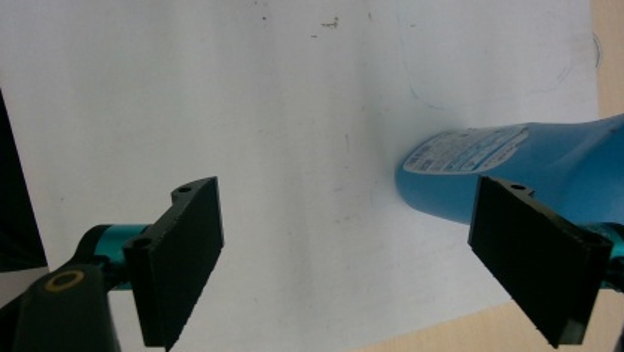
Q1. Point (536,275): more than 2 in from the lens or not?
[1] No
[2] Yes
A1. [2] Yes

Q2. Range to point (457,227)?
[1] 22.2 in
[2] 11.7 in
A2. [2] 11.7 in

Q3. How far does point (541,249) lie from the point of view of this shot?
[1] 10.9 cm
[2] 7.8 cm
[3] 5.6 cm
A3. [2] 7.8 cm

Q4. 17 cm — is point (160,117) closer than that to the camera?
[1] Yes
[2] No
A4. [2] No

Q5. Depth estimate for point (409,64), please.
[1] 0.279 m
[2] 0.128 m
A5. [1] 0.279 m

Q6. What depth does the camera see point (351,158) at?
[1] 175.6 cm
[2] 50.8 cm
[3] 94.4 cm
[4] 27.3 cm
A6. [4] 27.3 cm

